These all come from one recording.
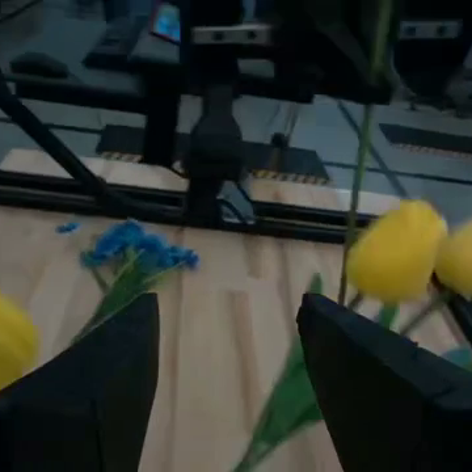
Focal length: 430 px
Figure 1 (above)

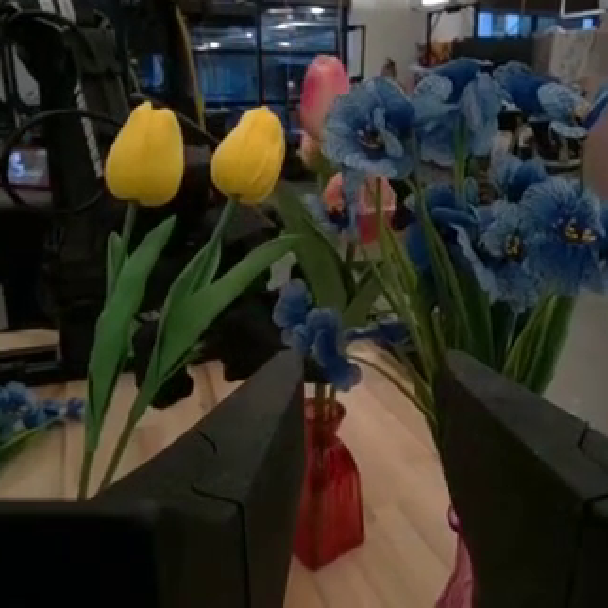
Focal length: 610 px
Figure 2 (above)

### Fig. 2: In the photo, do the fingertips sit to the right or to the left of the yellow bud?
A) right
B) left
A)

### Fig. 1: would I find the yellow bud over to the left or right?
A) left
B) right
B)

